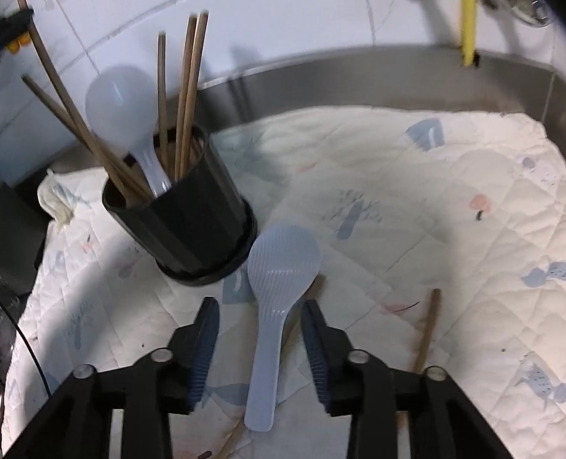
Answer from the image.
The depth at the spot at pixel x=98, y=182 is 33.9 cm.
The estimated distance from the spot at pixel x=98, y=182 to the spot at pixel x=40, y=300 is 21.6 cm.
Taking depth into account, the spot at pixel x=313, y=63 and the spot at pixel x=44, y=187 are 44.8 cm apart.
Seen from the camera, of the spot at pixel x=90, y=303 and the spot at pixel x=386, y=321 the further one is the spot at pixel x=90, y=303.
Along the camera's viewing axis, the spot at pixel x=44, y=187 is 31.0 cm out.
